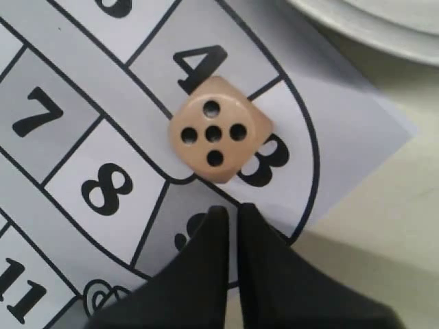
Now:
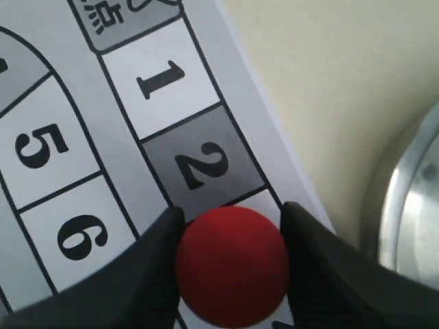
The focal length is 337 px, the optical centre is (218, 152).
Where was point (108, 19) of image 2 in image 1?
out of view
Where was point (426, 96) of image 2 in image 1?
out of view
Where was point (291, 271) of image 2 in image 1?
on the gripper
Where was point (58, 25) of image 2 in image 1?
out of view
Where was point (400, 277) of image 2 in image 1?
on the gripper
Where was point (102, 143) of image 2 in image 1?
out of view
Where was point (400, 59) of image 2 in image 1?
out of view
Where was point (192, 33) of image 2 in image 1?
out of view
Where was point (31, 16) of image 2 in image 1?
out of view
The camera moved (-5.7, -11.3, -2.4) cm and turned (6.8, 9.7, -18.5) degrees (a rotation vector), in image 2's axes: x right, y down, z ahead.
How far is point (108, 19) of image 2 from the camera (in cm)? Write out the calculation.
In image 1: out of view, so can't triangulate
Estimated depth ≈ 16.3 cm
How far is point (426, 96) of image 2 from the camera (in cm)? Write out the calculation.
In image 1: out of view, so can't triangulate
Estimated depth ≈ 16.8 cm
